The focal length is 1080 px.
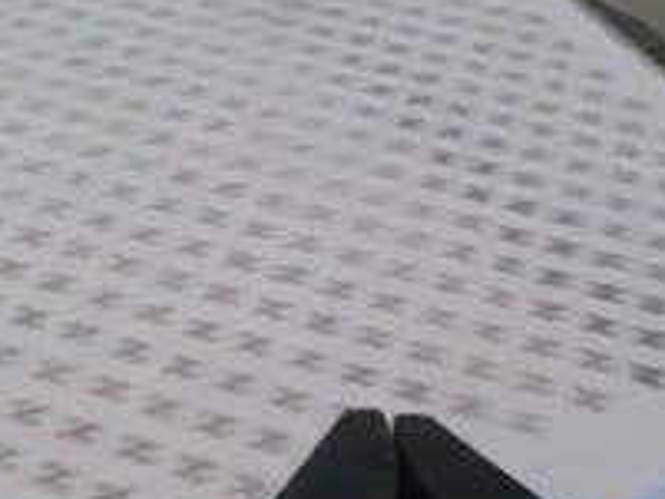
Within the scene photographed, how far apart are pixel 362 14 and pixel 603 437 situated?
0.161 meters

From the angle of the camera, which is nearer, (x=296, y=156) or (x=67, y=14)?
(x=296, y=156)

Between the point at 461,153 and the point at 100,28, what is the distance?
0.357 feet

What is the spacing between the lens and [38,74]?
28.4 cm

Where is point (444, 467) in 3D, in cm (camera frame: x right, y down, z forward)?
(0.9, 1.8, 9.0)

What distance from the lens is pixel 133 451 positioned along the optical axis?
0.197 m

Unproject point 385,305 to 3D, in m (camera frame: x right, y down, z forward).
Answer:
(0.011, 0.012, 0.233)

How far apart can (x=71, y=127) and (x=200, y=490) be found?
11.4 centimetres

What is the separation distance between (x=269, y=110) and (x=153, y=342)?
8.7cm

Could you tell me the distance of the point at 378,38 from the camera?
314 mm

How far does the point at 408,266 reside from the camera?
243 mm

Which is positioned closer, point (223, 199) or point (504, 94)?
point (223, 199)

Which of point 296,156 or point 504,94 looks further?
point 504,94

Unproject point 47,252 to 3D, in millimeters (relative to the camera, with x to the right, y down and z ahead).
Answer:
(-62, 1, 234)

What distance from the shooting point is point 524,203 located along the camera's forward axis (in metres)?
0.264

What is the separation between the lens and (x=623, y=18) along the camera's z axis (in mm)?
2355

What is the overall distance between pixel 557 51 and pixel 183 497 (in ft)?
0.616

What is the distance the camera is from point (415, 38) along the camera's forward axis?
12.44 inches

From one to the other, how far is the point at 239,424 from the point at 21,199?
81 millimetres

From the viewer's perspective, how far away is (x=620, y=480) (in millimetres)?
204

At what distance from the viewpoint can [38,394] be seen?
8.03 inches
